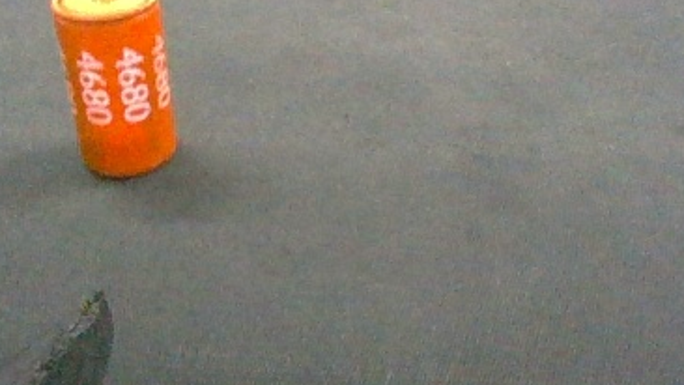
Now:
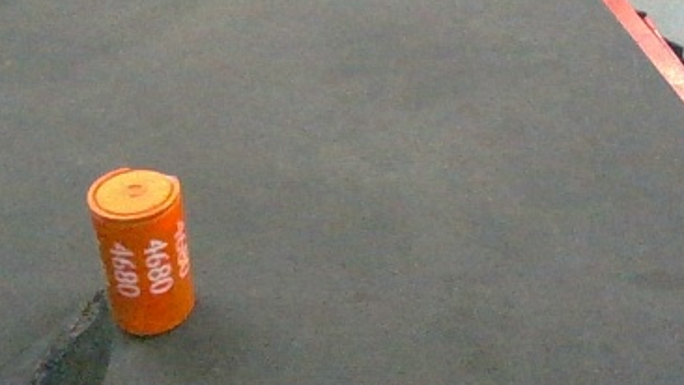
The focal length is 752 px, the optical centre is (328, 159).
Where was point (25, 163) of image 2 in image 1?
out of view
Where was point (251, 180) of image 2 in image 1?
[243, 48]
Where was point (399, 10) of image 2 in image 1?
out of view
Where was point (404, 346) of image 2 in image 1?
[416, 186]
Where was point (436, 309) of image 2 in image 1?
[452, 154]
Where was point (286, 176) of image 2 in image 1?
[283, 45]
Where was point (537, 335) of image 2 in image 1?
[568, 178]
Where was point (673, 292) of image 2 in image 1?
out of view
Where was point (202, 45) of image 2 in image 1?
out of view
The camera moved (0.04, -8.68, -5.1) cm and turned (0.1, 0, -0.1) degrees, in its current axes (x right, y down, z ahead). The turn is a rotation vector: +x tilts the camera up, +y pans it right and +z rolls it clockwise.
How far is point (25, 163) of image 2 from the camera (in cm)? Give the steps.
Match in image 1: out of view, so can't triangulate
Depth by eye ≈ 55.3 cm
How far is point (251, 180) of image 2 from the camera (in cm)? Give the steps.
Match in image 1: (243, 48)
Lens distortion: small
Corrected for the turn = (243, 48) rotated by (-0.1, 0, 0.1) degrees = (243, 49)
Parallax in y = 49 - 180 = -131 px
Pixels from centre = 49 - 159 = -110 px
Depth = (focal length × move down - pixels from centre × move ahead) / parallax = (752 × (-8.68) - (-110) × (-5.1)) / (-131) = (-6527.36 - 561) / (-131) = -7088.36 / (-131) = 54.1 cm
